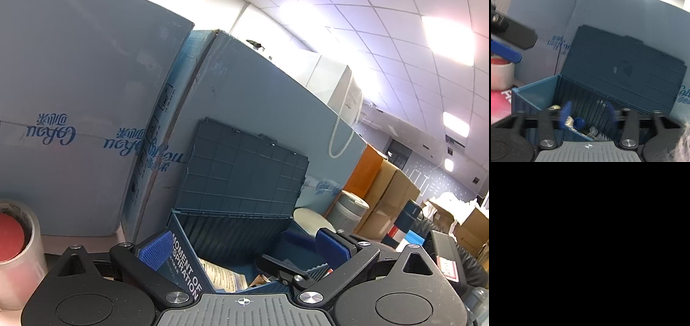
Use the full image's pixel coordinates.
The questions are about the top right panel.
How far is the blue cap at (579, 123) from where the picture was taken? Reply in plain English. 228 mm.
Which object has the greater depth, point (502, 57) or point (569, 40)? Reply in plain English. Point (569, 40) is farther.
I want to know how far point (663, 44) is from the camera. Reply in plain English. 198 mm or so.
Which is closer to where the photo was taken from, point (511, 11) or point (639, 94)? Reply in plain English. Looks like point (639, 94).
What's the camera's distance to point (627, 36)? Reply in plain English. It's roughly 215 mm from the lens.
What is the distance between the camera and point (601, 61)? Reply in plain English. About 226 mm.
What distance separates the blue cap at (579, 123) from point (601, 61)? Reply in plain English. Roughly 110 mm in a straight line.
